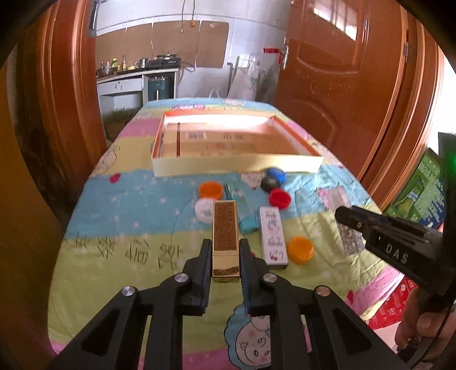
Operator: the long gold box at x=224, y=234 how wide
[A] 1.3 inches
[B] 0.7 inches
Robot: [B] 0.7 inches
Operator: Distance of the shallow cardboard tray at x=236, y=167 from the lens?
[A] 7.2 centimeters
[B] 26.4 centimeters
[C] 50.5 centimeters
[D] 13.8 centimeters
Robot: [B] 26.4 centimeters
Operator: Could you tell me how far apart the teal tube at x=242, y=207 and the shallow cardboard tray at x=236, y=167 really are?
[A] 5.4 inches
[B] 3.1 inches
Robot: [B] 3.1 inches
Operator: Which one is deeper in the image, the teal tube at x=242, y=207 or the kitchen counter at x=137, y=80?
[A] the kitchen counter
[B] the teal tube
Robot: [A] the kitchen counter
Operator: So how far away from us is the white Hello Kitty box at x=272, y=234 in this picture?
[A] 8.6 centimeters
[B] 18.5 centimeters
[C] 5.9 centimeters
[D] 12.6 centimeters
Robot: [B] 18.5 centimeters
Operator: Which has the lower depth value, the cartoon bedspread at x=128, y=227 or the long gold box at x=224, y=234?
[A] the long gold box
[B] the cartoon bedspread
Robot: [A] the long gold box
